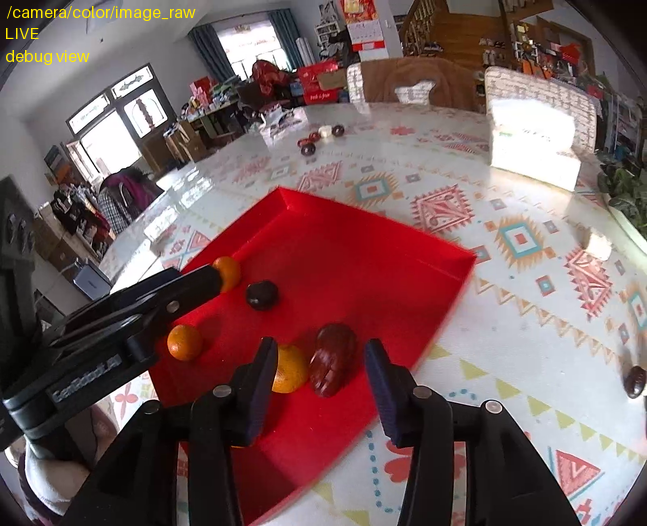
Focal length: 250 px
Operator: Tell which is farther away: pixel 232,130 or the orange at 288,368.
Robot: pixel 232,130
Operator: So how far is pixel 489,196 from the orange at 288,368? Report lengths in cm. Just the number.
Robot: 27.9
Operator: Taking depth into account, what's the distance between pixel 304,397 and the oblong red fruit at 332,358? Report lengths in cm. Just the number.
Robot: 4.2
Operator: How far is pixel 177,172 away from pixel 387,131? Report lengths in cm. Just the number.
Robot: 417.9
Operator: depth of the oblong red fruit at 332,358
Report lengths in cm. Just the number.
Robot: 14.4
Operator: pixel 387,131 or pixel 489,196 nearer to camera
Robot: pixel 489,196
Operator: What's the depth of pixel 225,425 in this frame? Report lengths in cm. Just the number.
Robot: 6.5
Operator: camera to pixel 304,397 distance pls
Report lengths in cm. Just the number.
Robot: 15.8
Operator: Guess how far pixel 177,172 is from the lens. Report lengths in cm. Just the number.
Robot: 339.4
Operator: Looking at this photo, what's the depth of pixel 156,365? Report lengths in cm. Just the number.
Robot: 18.8
